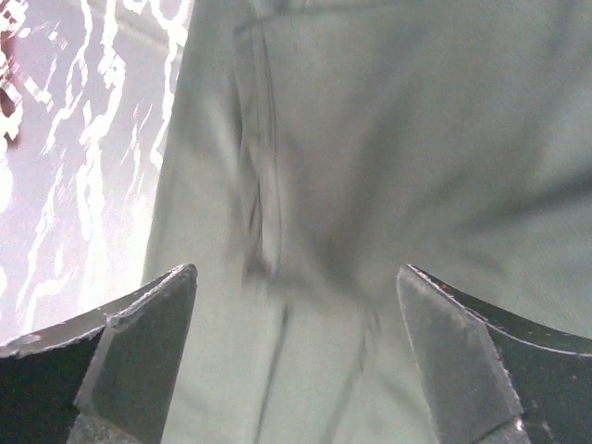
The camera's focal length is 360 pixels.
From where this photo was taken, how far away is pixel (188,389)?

Approximately 23.1cm

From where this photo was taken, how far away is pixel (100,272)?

Approximately 24.3cm

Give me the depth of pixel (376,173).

Approximately 17.9cm

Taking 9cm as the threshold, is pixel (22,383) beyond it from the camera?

No

